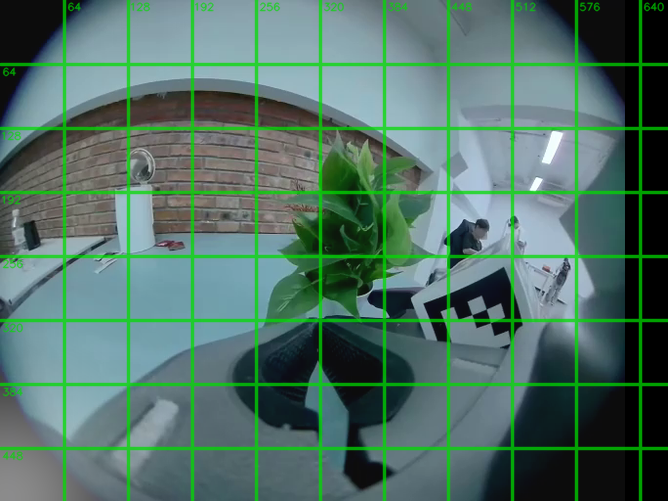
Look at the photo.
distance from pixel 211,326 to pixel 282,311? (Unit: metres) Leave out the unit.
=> 0.15
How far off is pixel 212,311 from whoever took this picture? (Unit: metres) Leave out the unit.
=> 0.22
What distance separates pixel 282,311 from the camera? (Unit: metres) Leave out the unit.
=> 0.15
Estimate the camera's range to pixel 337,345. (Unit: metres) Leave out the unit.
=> 0.08
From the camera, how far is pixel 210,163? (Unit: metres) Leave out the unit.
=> 0.52
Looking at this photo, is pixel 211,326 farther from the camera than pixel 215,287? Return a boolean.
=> False
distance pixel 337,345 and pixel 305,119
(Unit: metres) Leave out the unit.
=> 0.90
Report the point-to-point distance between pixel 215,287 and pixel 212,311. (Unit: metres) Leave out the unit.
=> 0.08
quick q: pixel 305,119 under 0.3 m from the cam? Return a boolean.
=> False
